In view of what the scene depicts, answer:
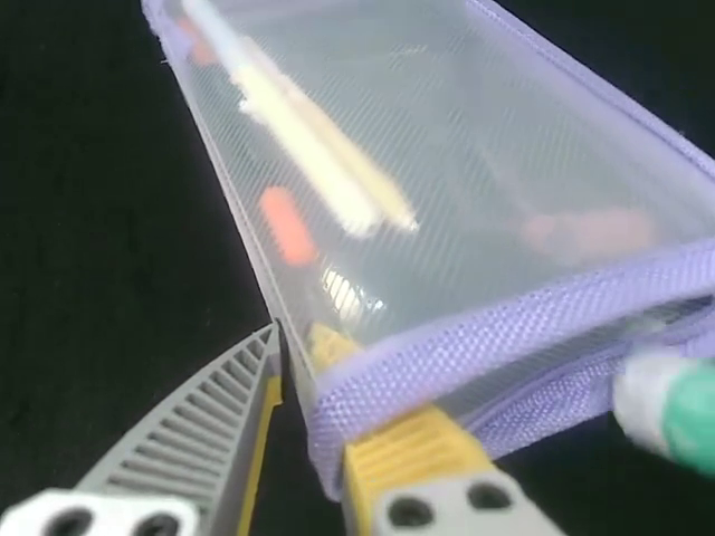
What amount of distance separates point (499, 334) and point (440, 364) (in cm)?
1.3

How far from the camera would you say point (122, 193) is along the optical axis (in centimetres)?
22.4

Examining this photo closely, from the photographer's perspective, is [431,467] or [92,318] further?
[92,318]

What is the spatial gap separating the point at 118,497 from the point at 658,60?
29.9 centimetres

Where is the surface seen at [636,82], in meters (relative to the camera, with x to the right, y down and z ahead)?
(0.146, -0.090, 0.257)

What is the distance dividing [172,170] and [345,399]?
173 mm

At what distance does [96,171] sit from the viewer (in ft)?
0.731

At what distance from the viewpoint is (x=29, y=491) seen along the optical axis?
23.4 centimetres

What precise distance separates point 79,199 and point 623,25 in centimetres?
27.3

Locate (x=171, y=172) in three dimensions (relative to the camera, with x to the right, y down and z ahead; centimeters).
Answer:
(-7.7, -3.9, 22.5)

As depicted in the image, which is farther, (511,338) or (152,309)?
(152,309)

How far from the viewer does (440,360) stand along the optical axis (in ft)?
0.287

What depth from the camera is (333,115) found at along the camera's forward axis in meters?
0.195

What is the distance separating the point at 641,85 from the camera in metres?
0.257

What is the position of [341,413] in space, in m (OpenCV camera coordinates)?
(-0.001, 0.025, 0.082)

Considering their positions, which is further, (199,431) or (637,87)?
(637,87)

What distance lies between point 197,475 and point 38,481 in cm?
21.4

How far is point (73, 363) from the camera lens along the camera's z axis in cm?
23.1

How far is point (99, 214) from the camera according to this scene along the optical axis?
22.4cm

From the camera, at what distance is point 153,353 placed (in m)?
0.235

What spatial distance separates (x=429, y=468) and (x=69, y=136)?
21.6 centimetres
